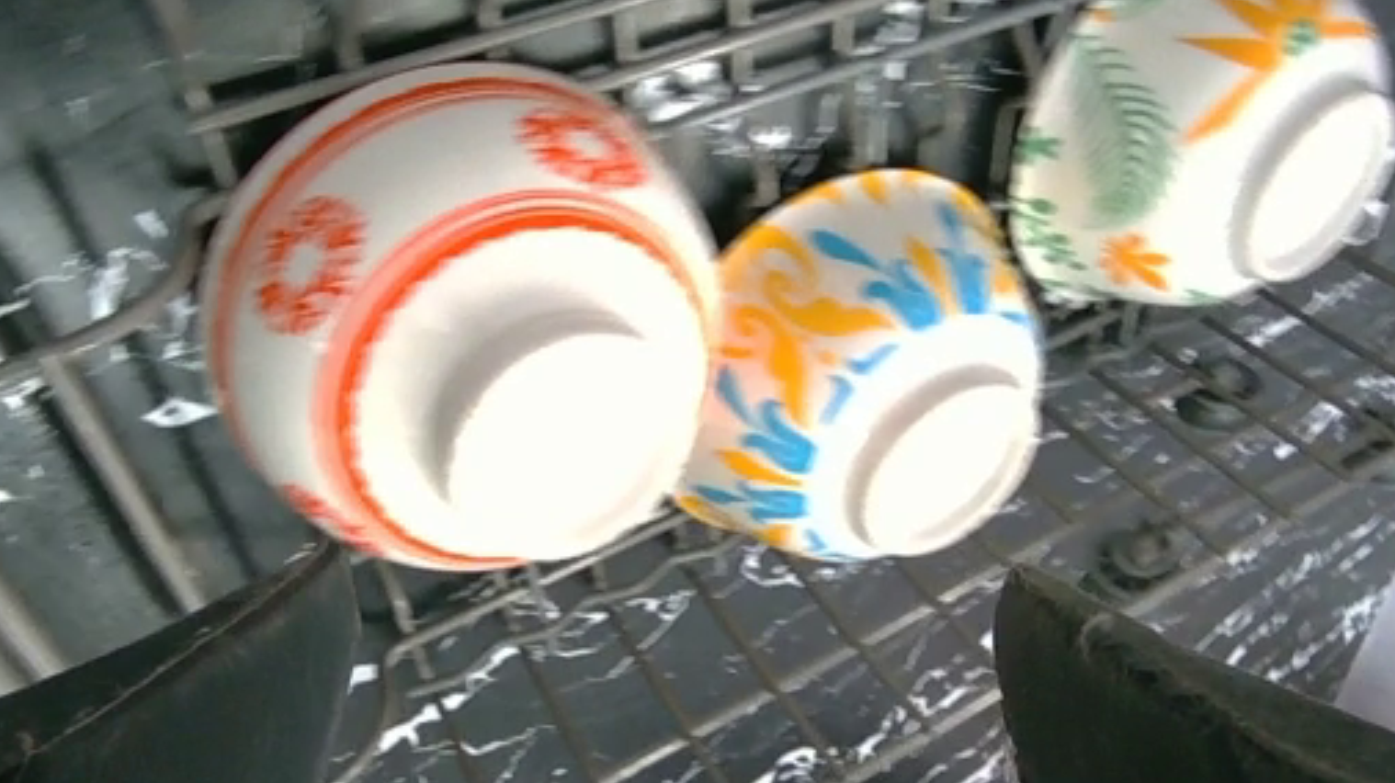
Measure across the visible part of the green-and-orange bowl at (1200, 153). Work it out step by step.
Actual size ≈ 9.7 cm
Opposite edges: (1089, 6), (1301, 274)
Size in pixels = √((1301 − 1089)² + (274 − 6)²) = 342 px
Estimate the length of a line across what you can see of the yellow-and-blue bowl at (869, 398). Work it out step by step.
Actual size ≈ 10.3 cm
Opposite edges: (839, 560), (914, 173)
Size in pixels = √((914 − 839)² + (560 − 173)²) = 394 px
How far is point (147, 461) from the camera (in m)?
0.238
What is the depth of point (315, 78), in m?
0.209
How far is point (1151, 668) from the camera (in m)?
0.099
